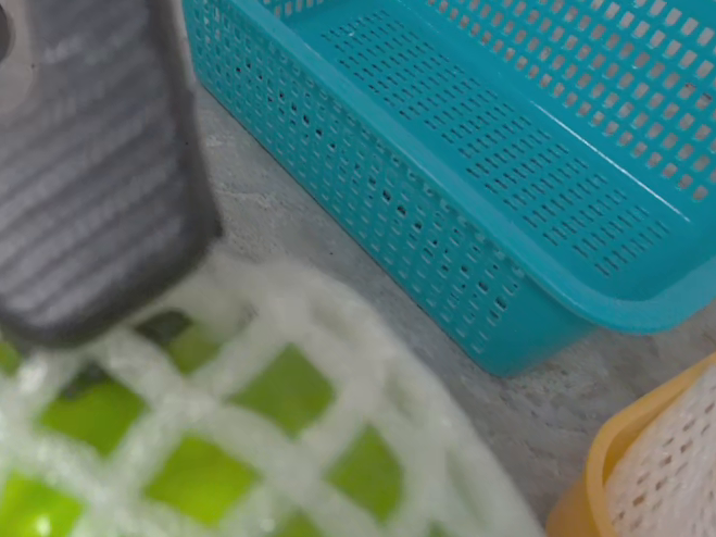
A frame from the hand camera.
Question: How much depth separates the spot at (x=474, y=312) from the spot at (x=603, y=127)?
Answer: About 159 millimetres.

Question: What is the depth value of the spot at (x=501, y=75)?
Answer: Approximately 583 millimetres.

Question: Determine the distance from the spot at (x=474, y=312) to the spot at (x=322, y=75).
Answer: 133 millimetres or so.

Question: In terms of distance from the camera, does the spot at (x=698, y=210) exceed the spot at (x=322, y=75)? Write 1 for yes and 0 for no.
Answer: 1

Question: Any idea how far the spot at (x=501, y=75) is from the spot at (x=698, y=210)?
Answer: Looks like 151 millimetres.

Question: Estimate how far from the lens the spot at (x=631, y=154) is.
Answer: The camera is 545 millimetres from the spot at (x=631, y=154).

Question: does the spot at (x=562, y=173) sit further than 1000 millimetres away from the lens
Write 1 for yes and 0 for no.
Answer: 0

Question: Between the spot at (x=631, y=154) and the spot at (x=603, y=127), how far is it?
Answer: Straight line: 24 millimetres.

